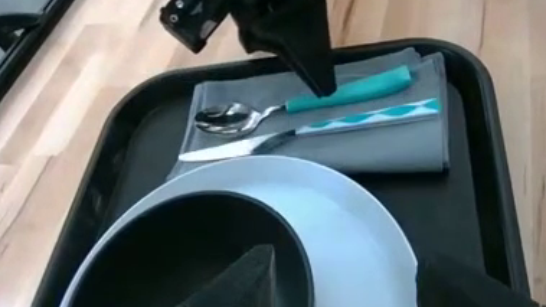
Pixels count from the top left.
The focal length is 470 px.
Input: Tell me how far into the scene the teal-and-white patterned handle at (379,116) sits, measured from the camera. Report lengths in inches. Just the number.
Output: 15.0
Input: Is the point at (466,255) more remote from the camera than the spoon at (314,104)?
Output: No.
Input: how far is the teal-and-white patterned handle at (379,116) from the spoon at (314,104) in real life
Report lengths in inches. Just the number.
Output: 2.4
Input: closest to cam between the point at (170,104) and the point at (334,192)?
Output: point at (334,192)
